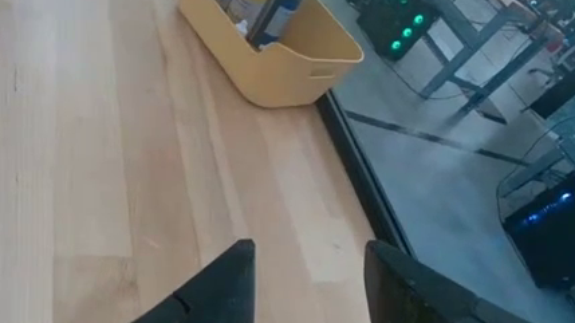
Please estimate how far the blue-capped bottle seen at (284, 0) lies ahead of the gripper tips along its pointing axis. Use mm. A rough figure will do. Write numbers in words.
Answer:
four hundred twenty-three millimetres
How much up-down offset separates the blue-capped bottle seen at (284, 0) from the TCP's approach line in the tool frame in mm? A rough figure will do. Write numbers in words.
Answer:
eighty-seven millimetres up
